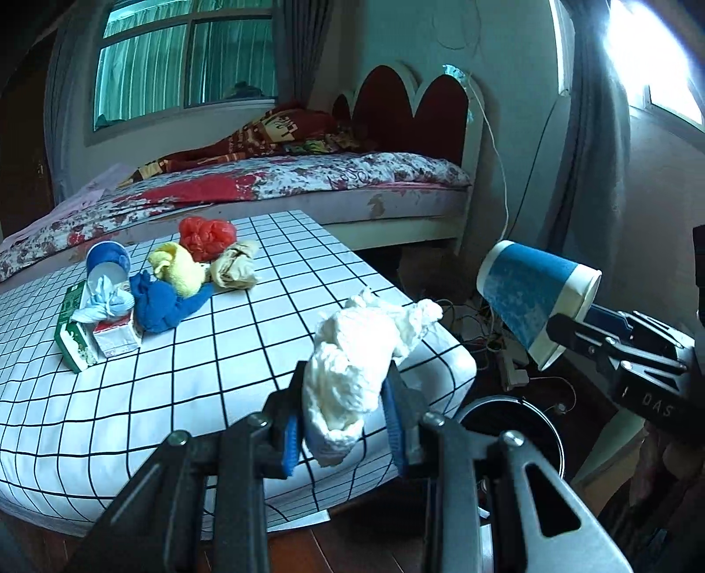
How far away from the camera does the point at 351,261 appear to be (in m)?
0.375

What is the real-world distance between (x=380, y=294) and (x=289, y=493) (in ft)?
0.743

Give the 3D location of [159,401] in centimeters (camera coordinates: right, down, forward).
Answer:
(-15.2, 8.3, 17.3)

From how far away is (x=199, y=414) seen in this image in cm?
16.9

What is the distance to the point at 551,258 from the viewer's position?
0.145m

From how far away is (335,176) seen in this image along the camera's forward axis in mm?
678

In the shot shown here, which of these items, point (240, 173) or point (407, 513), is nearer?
point (407, 513)

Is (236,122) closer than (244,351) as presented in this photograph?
No

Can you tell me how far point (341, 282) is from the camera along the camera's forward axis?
12.93 inches

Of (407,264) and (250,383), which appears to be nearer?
(250,383)

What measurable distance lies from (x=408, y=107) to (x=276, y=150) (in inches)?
28.39

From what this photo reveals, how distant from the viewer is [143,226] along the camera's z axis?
0.497m

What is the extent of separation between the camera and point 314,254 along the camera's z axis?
392mm

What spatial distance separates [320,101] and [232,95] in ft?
2.410

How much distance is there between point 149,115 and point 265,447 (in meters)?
2.243

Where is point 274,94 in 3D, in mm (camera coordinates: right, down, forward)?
(-561, -1655, 1639)

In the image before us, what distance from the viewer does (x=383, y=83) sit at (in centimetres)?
112.5
